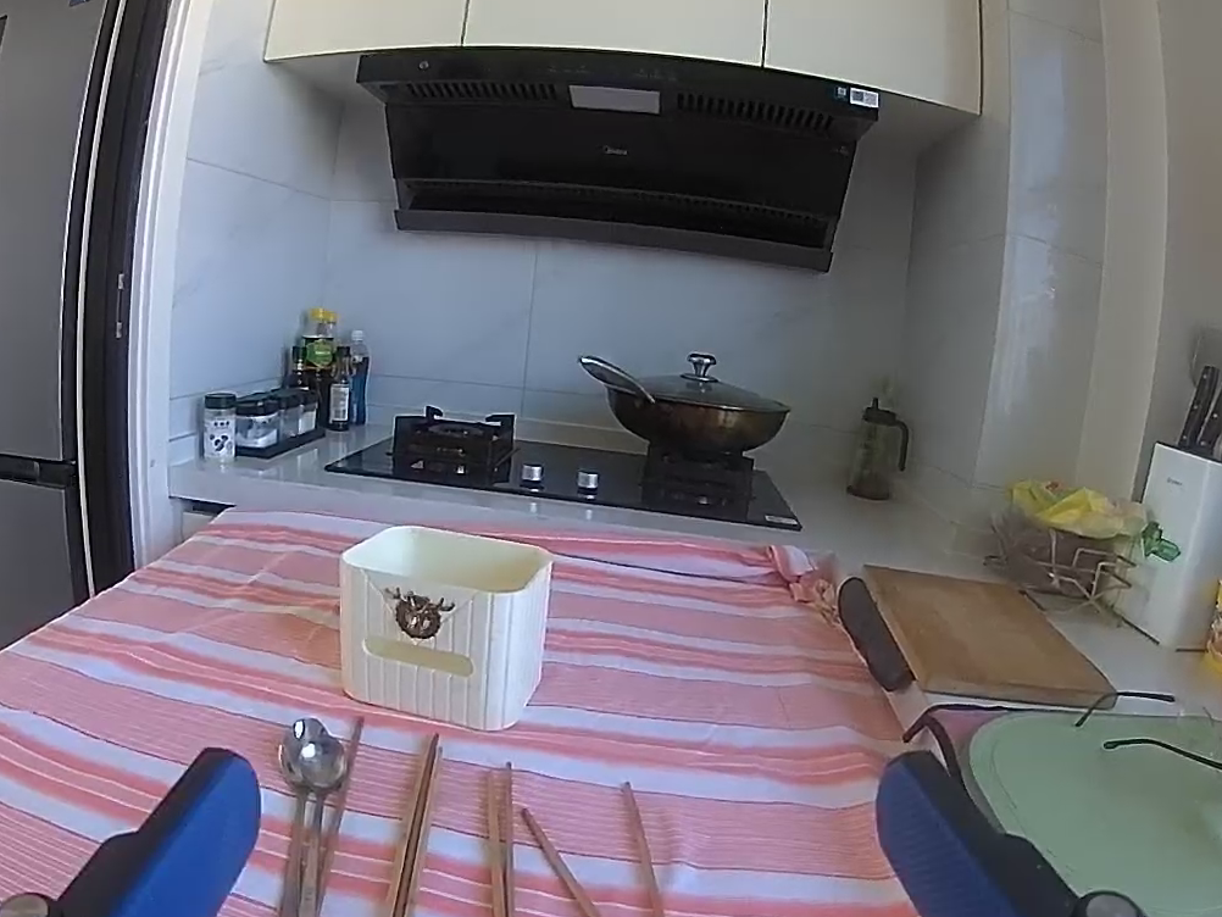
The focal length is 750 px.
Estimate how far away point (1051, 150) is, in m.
0.873
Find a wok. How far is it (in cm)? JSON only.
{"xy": [696, 416], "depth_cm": 114.9}
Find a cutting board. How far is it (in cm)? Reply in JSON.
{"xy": [967, 635], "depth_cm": 67.7}
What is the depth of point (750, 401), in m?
1.203
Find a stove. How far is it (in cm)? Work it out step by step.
Position in the image: (466, 454)
Edge pixels: (389, 439), (779, 489)
Apparent span = sqrt((779 - 389)^2 + (489 - 439)^2) = 393 px
Actual span ≈ 70.5 cm
Distance from the camera = focal length * actual span / apparent span = 750 * 70.5 / 393 = 134.5 cm
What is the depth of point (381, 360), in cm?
160.3
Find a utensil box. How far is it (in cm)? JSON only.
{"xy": [439, 613], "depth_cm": 57.7}
